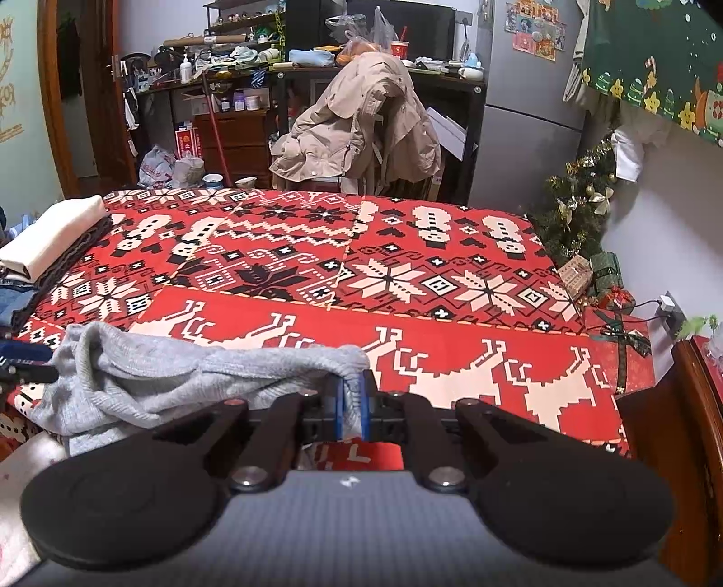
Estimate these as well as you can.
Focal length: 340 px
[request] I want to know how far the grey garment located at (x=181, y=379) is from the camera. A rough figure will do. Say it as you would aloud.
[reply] sixteen centimetres
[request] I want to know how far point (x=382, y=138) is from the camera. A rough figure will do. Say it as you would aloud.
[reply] one hundred five centimetres
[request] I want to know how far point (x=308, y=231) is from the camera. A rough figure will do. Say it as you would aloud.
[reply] fifty-two centimetres
